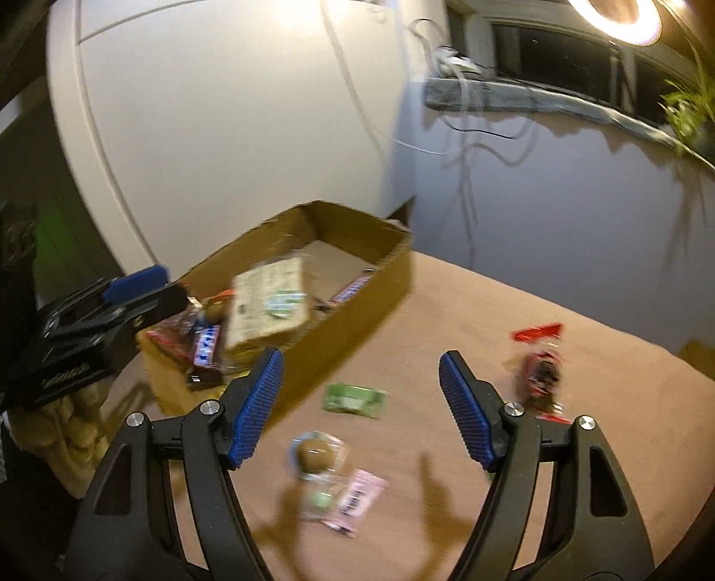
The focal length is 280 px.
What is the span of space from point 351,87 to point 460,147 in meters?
0.297

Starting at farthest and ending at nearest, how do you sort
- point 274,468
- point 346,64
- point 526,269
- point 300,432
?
point 526,269 > point 346,64 > point 300,432 > point 274,468

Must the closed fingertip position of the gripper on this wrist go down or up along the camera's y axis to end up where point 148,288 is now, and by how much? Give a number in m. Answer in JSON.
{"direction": "up", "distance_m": 0.031}

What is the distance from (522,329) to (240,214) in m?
0.371

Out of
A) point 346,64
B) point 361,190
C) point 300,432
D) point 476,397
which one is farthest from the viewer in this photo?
point 361,190

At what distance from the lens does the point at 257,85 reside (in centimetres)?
28.5

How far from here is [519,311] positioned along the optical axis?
0.766 feet

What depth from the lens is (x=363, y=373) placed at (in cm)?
21.6

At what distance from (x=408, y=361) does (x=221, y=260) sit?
0.226m

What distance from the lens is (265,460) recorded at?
0.542ft

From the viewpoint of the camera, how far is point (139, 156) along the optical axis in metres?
0.207

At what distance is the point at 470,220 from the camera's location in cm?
66.0

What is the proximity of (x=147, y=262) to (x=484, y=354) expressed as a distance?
1.211ft

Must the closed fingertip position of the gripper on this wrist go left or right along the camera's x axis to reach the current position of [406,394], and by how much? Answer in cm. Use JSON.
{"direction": "right", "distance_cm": 3.6}

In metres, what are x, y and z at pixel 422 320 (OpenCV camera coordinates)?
(0.058, 0.036, 0.248)

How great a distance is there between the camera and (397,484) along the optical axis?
0.145 meters

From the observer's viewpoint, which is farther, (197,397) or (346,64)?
(346,64)

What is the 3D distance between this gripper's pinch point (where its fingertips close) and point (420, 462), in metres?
0.100

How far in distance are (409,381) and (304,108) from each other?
40.5cm

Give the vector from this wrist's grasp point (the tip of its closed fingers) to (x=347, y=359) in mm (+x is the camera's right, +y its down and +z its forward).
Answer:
(-11, 31, 100)

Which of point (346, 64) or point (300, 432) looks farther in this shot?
point (346, 64)

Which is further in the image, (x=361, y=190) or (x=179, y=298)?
(x=361, y=190)

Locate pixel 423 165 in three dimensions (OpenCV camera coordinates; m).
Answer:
(0.169, -0.302, 0.656)

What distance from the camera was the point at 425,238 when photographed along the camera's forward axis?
0.800 meters

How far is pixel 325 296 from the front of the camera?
11.21 inches

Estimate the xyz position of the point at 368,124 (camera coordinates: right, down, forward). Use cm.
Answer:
(1.9, -31.6, 48.7)

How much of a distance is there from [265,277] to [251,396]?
0.195 metres
